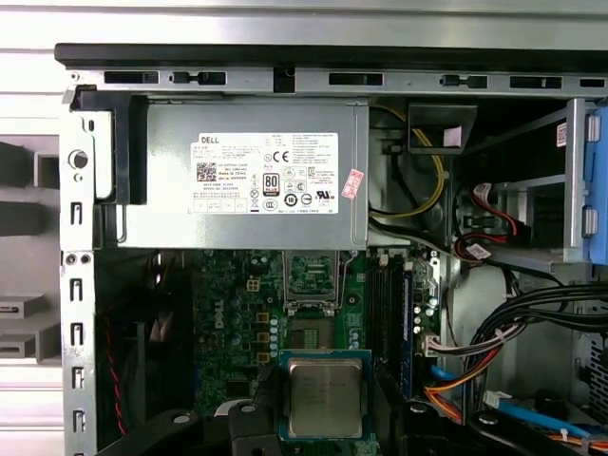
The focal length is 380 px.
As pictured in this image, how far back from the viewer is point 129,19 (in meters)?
0.35

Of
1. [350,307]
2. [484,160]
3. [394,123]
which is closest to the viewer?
[484,160]

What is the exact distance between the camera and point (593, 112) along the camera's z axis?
195 mm

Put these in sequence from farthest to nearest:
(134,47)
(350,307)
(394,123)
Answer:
(350,307) > (394,123) > (134,47)

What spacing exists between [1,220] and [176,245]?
212mm

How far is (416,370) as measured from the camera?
0.33 metres

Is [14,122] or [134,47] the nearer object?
[134,47]

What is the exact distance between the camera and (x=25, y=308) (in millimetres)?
329

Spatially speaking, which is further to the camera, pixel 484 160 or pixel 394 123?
pixel 394 123

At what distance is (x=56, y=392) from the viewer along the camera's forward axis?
0.36m

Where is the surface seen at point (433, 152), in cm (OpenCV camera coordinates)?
(6.9, -4.3, 20.1)

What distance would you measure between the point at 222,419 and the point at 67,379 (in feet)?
0.40

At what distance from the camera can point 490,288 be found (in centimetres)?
35.9

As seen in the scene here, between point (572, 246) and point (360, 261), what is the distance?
0.575 feet

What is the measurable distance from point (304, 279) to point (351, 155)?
16.9 cm

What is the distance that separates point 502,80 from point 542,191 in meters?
0.09

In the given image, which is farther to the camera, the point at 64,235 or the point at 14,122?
the point at 14,122

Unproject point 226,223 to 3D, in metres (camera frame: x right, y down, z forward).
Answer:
(-0.041, -0.005, 0.199)

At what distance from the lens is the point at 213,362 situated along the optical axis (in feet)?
1.13

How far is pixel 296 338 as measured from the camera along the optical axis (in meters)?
0.34

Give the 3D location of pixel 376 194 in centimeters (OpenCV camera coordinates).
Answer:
(6.8, -3.6, 35.2)

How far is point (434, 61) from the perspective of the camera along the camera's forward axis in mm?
184

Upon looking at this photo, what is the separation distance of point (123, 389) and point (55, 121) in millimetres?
280
